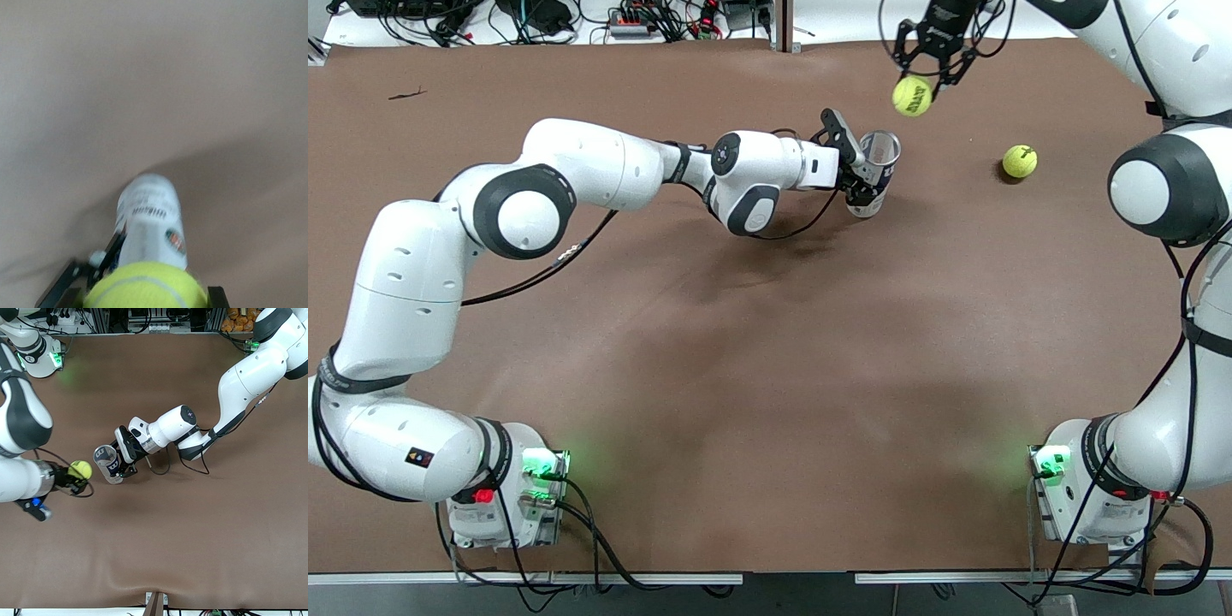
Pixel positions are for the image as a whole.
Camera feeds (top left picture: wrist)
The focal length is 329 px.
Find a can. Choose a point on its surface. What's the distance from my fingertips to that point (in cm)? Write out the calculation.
Where the fingertips would meet: at (144, 299), depth ≈ 16.4 cm
Can: at (151, 221), depth ≈ 29.6 cm
Ahead = object depth - fingertip depth = 29.6 - 16.4 = 13.2 cm
Right of the fingertips ≈ -0.2 cm
Down from the fingertips ≈ -2.2 cm
Total distance = √(ahead² + right² + down²) = √(13.2² + (-0.2)² + (-2.2)²) = 13.4 cm
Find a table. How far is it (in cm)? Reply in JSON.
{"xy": [20, 103], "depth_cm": 36.4}
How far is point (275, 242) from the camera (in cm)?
46.2
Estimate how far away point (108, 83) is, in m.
0.352
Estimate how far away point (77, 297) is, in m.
0.146
